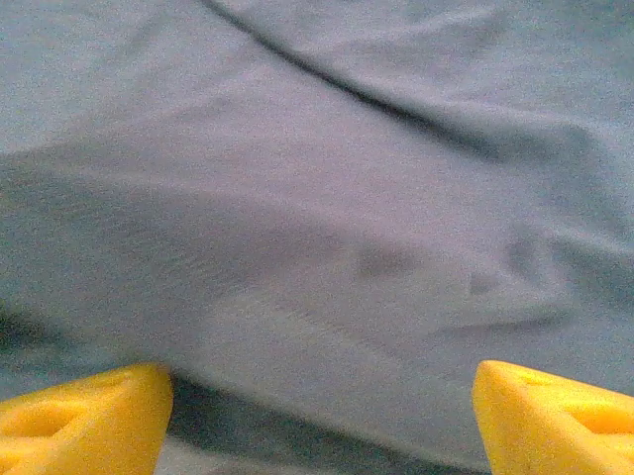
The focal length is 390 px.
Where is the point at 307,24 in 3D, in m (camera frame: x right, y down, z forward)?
(-0.009, -0.135, 0.247)

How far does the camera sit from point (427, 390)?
0.451 feet

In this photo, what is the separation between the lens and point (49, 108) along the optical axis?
22.4 centimetres

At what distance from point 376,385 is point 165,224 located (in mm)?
113

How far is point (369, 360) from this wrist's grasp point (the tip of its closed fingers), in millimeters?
54

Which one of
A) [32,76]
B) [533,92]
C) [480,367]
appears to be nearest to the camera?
[480,367]

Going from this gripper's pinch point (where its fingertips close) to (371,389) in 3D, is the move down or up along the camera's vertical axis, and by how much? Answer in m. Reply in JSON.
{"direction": "down", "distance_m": 0.020}

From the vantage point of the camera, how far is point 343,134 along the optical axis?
7.86 inches

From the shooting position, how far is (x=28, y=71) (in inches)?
9.51

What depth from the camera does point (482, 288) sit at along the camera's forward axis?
15.5cm

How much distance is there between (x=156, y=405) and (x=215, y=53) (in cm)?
21.5

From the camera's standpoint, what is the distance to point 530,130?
7.61 inches

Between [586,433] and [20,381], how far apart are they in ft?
0.593

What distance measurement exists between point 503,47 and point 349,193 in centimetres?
13.8

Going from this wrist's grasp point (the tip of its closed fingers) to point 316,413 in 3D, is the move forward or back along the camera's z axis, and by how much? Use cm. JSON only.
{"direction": "forward", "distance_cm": 4.0}

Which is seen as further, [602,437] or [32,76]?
[32,76]

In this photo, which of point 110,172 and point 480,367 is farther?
point 110,172

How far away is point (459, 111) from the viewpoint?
0.202m

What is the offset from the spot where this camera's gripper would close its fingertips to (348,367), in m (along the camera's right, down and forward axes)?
(0.010, 0.014, 0.048)

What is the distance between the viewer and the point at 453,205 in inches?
6.89

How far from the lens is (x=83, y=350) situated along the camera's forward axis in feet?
0.475

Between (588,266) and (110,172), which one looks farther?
(110,172)

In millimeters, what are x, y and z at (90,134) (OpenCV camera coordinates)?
(-127, -55, 211)

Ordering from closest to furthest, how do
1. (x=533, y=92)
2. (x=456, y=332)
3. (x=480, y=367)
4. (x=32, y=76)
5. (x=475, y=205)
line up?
1. (x=480, y=367)
2. (x=456, y=332)
3. (x=475, y=205)
4. (x=533, y=92)
5. (x=32, y=76)

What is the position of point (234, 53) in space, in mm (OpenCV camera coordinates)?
(-53, -111, 237)

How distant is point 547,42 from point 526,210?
123 mm

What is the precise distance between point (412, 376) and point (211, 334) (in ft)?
0.248
